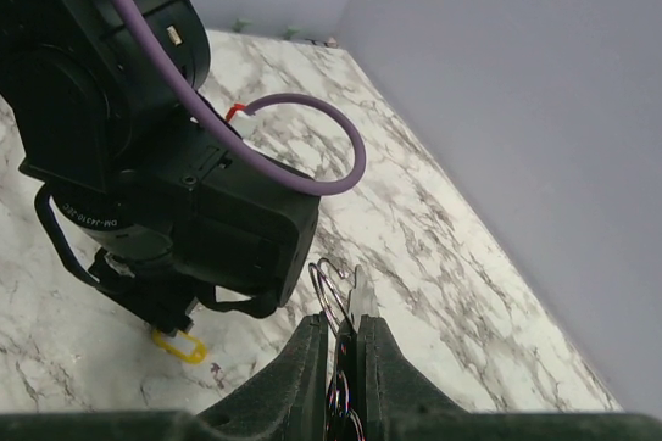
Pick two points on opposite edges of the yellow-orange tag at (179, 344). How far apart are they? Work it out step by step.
True span ≈ 4.9 cm
Opposite edges: (154, 330), (204, 358)
Span in the image = sqrt((204 - 154)^2 + (358 - 330)^2) = 57 px
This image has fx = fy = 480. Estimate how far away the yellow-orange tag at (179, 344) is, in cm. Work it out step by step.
Depth = focal length * true span / span in the image = 480 * 4.9 / 57 = 41.3 cm
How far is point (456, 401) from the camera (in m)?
0.529
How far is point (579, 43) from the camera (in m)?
0.627
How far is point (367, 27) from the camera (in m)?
0.884
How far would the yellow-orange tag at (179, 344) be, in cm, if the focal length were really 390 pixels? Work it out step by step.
Depth = focal length * true span / span in the image = 390 * 4.9 / 57 = 33.5 cm
